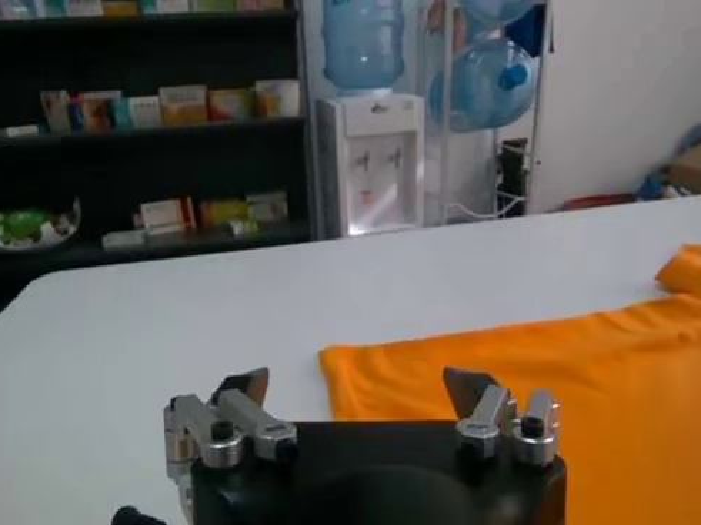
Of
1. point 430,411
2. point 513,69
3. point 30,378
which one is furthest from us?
point 513,69

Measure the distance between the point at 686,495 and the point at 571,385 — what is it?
9.1cm

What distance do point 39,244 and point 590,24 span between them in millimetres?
2203

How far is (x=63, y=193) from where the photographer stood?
166.9 centimetres

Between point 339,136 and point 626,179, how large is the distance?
1.54 meters

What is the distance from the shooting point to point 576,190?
219.0cm

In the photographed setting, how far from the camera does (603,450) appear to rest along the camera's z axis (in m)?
0.27

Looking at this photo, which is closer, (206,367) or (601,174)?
(206,367)

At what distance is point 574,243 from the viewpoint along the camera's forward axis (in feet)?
1.81

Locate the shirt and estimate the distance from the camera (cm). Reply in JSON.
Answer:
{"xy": [564, 387], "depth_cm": 32.1}

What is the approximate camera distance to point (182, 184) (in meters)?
1.75

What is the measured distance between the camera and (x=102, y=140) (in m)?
1.53

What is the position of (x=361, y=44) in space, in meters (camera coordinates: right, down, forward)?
(0.034, -0.676, 1.460)

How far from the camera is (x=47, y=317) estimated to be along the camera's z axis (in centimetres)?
44.6

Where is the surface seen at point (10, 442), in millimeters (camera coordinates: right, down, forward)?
(-220, 117, 294)

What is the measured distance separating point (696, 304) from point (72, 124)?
1.77 metres

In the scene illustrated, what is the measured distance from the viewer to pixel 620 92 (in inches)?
80.62

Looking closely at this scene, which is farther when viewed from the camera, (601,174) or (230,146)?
(601,174)
